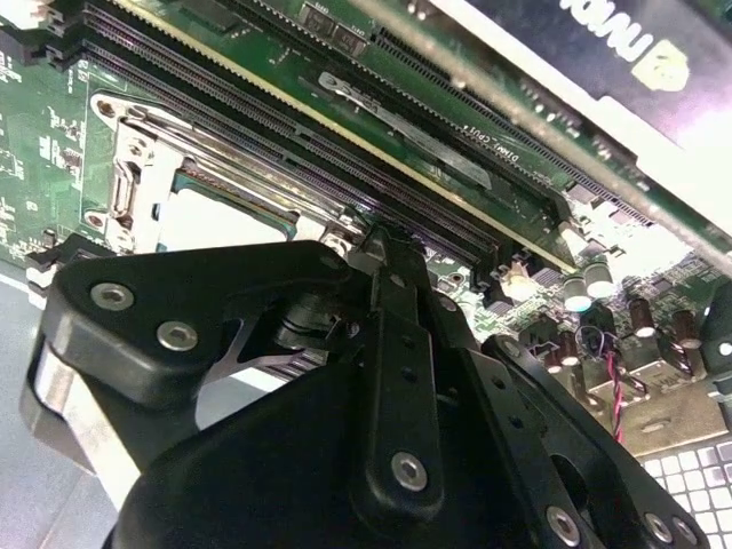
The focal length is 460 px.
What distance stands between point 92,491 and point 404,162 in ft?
0.616

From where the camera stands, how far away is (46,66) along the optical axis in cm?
13.2

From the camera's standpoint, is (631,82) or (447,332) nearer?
(631,82)

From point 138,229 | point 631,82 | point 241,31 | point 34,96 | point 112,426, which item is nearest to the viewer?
point 631,82

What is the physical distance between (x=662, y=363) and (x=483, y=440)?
0.370 feet

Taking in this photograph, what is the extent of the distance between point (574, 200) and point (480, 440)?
8.4 centimetres

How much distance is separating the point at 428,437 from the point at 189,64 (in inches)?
4.37

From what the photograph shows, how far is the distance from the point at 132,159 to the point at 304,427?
0.116 meters

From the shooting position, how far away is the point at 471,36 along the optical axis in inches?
1.59

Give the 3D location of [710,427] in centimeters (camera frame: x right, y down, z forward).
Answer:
(11.2, 5.0, 14.5)

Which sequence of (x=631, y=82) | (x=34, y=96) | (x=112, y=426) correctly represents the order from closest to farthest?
(x=631, y=82), (x=112, y=426), (x=34, y=96)

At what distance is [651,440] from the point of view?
0.161m

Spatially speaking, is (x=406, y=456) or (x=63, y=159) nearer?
(x=406, y=456)

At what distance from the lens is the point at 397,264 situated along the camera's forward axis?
13.0cm

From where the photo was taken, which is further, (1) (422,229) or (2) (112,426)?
(1) (422,229)

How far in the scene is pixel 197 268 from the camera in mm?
86

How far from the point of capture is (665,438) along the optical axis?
0.514 feet

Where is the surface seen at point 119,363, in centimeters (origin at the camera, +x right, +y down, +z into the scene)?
(-3.5, 1.3, 6.5)

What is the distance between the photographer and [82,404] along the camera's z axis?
0.222ft

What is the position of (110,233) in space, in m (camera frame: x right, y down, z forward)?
(-0.098, -0.015, 0.175)

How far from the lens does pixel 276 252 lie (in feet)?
0.339

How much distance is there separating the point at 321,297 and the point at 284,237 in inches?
2.15

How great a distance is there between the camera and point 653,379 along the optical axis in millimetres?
162
